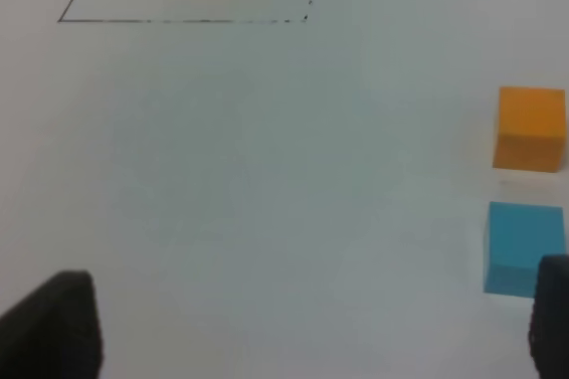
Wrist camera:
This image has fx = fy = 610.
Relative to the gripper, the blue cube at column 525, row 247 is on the right.
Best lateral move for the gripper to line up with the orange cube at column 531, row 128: right.
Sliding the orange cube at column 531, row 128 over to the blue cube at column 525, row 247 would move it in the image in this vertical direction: down.
